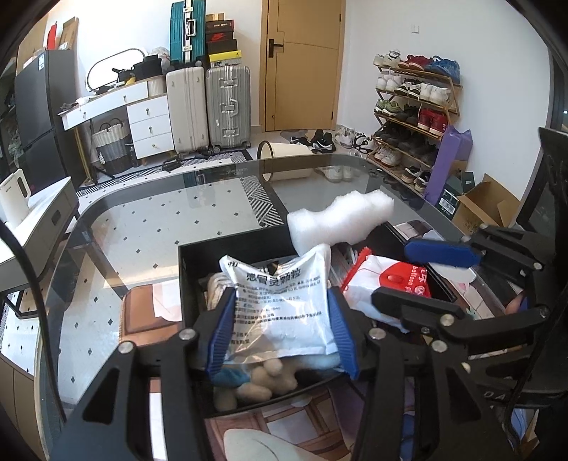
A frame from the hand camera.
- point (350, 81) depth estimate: 186.2 cm
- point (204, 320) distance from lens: 8.7 cm
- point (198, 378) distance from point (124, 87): 188.5 cm
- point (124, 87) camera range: 100.4 cm
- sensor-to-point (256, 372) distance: 10.2 cm
